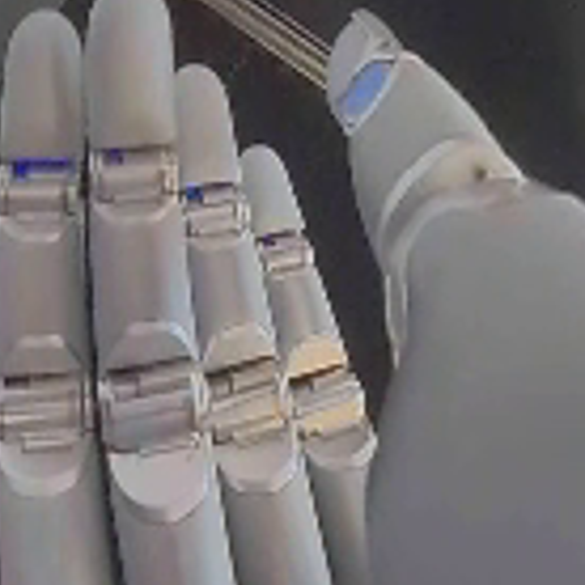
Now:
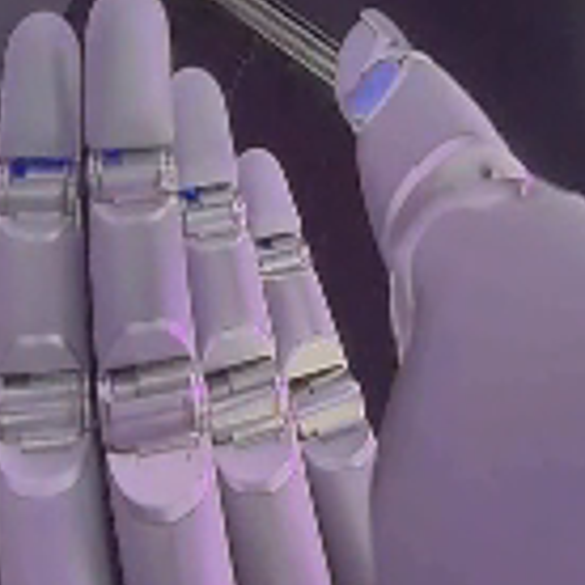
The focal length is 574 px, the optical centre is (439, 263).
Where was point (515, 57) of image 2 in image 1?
[505, 59]
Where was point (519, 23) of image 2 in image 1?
[510, 25]
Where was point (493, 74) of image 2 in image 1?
[484, 76]
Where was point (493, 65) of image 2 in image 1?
[484, 68]
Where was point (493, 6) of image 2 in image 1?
[484, 9]
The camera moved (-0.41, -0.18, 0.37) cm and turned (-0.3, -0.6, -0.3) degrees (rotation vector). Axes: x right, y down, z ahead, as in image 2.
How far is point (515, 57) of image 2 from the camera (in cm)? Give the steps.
Match in image 1: (505, 59)
Lens distortion: too large to triangulate
Estimated depth ≈ 125.8 cm
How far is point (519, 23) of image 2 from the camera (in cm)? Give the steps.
Match in image 1: (510, 25)
Lens distortion: too large to triangulate
Estimated depth ≈ 121.6 cm
